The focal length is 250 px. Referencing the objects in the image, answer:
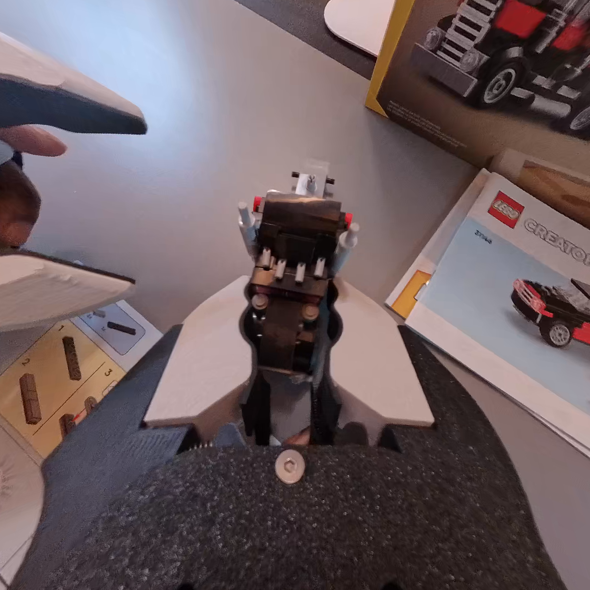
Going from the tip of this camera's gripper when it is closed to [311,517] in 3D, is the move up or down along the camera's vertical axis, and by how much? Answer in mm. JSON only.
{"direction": "down", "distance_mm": 47}

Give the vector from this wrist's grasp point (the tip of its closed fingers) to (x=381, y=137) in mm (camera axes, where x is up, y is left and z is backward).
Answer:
(107, -65, -37)

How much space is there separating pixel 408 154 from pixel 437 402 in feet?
0.581

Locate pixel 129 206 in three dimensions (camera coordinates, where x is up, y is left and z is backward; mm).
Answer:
(57, 108, -161)

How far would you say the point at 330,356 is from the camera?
0.080 m

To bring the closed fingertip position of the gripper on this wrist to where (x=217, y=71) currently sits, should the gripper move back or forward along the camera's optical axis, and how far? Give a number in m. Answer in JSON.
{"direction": "forward", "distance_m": 0.047}

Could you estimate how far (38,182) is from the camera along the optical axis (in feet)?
0.535

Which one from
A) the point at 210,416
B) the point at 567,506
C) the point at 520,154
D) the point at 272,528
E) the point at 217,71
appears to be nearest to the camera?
the point at 272,528

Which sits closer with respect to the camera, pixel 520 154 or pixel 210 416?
pixel 210 416

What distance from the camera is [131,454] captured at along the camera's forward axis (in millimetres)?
55

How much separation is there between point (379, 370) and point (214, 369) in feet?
0.165

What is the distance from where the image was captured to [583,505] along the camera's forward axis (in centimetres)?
12.6

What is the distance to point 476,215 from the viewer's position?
0.533ft

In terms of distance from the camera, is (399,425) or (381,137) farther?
(381,137)

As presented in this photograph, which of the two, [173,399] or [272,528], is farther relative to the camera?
[173,399]

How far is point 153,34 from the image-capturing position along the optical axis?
0.199 metres

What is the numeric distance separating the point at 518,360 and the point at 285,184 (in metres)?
0.178

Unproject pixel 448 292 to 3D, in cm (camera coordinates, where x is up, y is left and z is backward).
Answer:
(0.2, -9.3, -15.0)

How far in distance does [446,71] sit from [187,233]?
18.0cm

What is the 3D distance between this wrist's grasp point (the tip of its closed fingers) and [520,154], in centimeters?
16.4

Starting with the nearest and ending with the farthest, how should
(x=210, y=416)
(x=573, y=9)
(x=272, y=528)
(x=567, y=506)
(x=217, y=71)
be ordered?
(x=272, y=528)
(x=210, y=416)
(x=573, y=9)
(x=567, y=506)
(x=217, y=71)

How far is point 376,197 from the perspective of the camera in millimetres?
169

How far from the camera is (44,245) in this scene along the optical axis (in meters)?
0.152

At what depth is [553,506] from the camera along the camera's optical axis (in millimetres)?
126

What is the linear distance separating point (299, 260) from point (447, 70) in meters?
0.147

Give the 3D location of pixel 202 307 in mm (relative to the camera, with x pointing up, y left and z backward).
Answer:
(-5, 38, -101)

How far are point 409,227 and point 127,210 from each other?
0.185m
